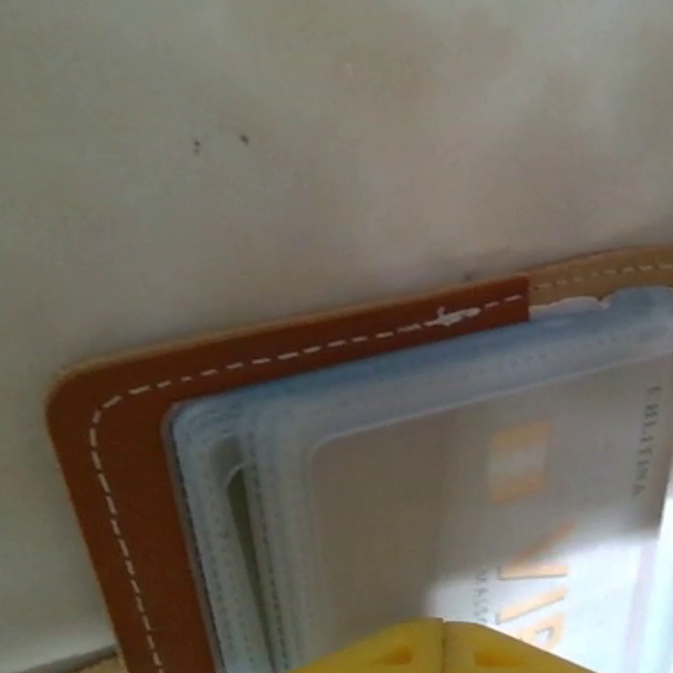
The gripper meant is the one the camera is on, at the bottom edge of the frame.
Q: tool tip to the brown stitched leather cover at (106,411), distance please
Report lengths in centimeters. No need to be exact. Number only.
A: 5
